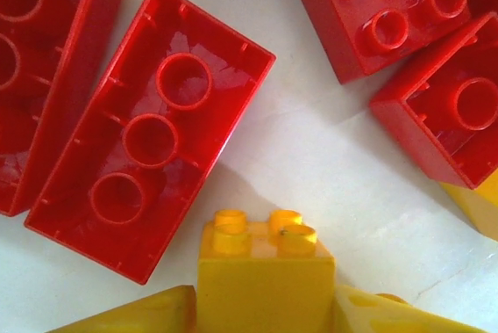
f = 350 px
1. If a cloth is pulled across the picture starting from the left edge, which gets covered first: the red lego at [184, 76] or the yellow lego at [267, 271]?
the red lego
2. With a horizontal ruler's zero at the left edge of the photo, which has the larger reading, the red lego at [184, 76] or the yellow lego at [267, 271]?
the yellow lego
